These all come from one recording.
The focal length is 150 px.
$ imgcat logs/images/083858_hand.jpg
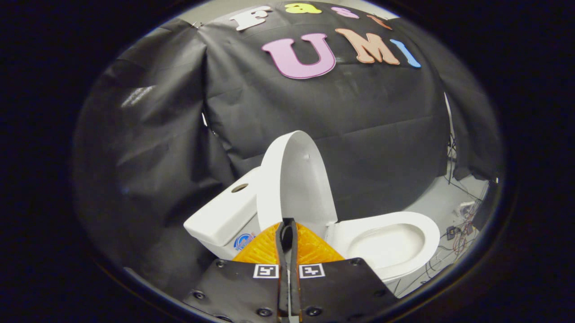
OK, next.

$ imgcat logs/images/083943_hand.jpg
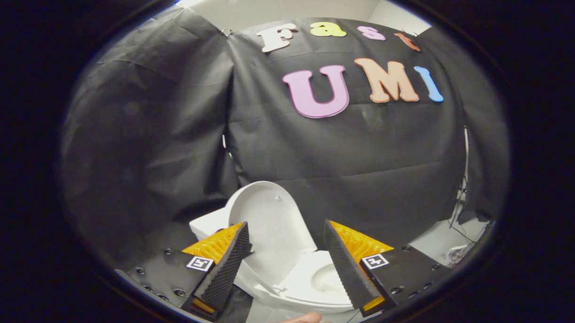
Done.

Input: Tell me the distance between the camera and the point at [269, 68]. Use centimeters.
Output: From the viewpoint of this photo, the point at [269, 68] is 66 centimetres away.
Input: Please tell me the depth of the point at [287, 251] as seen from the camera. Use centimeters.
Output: The estimated depth of the point at [287, 251] from the camera is 44 centimetres.
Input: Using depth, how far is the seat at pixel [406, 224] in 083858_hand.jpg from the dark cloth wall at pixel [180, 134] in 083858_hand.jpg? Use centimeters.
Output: In the real scene, the seat at pixel [406, 224] in 083858_hand.jpg and the dark cloth wall at pixel [180, 134] in 083858_hand.jpg are separated by 78 centimetres, point to point.
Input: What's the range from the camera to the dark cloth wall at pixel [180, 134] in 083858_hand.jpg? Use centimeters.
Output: The camera is separated from the dark cloth wall at pixel [180, 134] in 083858_hand.jpg by 33 centimetres.
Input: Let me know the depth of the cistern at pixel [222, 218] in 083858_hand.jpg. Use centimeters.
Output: The cistern at pixel [222, 218] in 083858_hand.jpg appears at a camera distance of 20 centimetres.
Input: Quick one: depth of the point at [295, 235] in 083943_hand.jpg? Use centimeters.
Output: The point at [295, 235] in 083943_hand.jpg sits 51 centimetres from the camera.
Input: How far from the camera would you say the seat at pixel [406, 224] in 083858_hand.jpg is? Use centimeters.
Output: The distance between the camera and the seat at pixel [406, 224] in 083858_hand.jpg comes out to 33 centimetres.
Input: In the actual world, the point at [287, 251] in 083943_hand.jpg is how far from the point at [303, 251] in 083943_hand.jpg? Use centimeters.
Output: The distance of the point at [287, 251] in 083943_hand.jpg from the point at [303, 251] in 083943_hand.jpg is about 10 centimetres.
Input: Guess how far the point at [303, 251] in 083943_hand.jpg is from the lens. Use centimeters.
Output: The camera is separated from the point at [303, 251] in 083943_hand.jpg by 49 centimetres.
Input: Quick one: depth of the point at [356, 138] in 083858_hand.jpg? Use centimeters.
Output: The estimated depth of the point at [356, 138] in 083858_hand.jpg from the camera is 59 centimetres.
